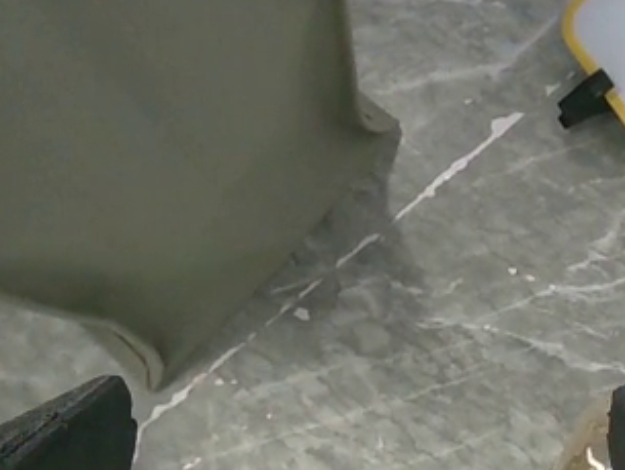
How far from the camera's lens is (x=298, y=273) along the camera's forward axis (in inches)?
18.60

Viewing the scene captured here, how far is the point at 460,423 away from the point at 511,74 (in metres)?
0.214

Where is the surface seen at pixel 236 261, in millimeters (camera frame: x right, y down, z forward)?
(-39, 14, 427)

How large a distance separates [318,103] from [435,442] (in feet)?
0.610

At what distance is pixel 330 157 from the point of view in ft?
1.478

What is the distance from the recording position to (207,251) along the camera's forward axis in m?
0.403

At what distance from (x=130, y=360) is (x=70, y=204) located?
0.174 meters

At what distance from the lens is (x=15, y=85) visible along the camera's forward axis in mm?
276

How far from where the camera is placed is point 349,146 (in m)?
0.461

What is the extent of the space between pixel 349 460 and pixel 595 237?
0.185 m

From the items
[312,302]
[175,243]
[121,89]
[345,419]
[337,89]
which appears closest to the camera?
[121,89]

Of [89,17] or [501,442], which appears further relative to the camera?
[501,442]

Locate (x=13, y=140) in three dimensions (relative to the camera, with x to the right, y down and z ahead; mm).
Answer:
(-101, -31, 288)

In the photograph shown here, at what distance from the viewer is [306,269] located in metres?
0.472

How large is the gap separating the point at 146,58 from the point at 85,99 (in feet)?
0.087

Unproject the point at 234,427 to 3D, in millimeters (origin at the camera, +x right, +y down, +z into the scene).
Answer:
(-43, 107, 448)

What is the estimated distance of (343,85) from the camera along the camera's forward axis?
1.346 feet

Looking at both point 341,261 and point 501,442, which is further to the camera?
point 341,261

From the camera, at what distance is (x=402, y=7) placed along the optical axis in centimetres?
52.3

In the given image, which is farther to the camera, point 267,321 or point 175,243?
point 267,321

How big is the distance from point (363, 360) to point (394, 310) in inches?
1.29

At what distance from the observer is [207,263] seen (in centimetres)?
41.0

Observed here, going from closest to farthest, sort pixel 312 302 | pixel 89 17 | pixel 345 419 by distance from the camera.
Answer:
pixel 89 17
pixel 345 419
pixel 312 302
